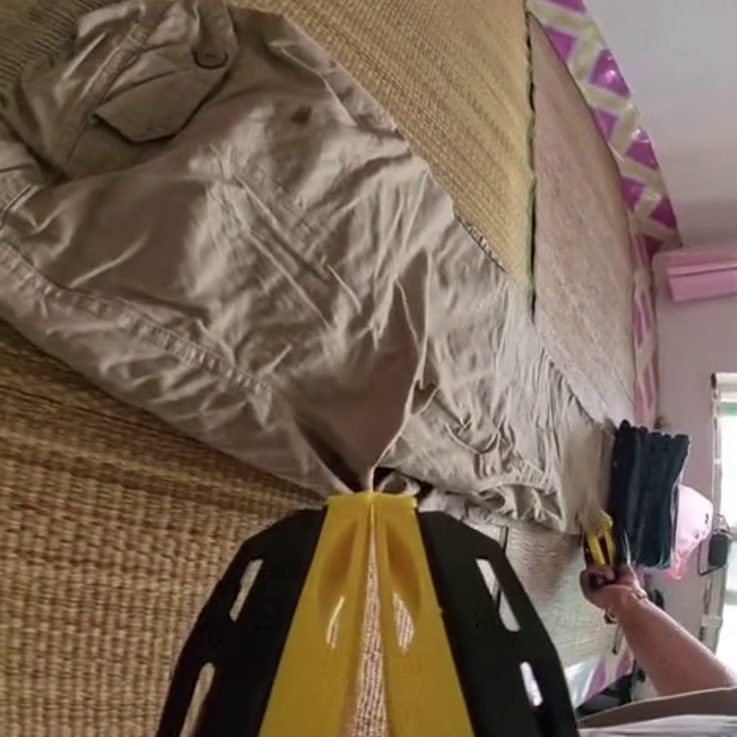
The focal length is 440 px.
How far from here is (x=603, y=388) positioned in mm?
1194

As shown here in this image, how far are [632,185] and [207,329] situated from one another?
2604 mm

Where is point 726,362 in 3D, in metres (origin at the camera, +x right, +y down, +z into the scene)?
(1.963, -0.161, 2.020)

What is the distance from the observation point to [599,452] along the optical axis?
1077 millimetres

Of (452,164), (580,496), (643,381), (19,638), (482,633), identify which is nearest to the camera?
(482,633)

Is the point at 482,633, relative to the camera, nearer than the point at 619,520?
Yes

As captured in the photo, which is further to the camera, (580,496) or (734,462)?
(734,462)

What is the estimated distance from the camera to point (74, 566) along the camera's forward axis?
8.81 inches

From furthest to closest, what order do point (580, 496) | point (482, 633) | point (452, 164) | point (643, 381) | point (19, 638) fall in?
point (643, 381) → point (580, 496) → point (452, 164) → point (19, 638) → point (482, 633)

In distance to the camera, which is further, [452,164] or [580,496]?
[580,496]

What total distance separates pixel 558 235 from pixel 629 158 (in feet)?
4.983

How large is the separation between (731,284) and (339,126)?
2729 mm

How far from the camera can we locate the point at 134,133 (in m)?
0.274

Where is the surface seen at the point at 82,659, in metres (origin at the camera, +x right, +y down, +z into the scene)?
(-0.190, 0.172, 0.207)

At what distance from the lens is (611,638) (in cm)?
115.5

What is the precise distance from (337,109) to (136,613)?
0.403 metres

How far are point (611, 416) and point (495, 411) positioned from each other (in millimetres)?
865

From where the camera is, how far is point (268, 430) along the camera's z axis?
12.12 inches

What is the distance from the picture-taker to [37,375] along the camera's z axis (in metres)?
0.235

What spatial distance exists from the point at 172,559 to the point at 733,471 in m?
2.754

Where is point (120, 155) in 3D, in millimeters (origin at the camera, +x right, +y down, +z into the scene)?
(-167, -157, 272)

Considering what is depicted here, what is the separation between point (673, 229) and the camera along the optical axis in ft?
7.637

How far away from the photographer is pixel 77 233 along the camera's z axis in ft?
0.751
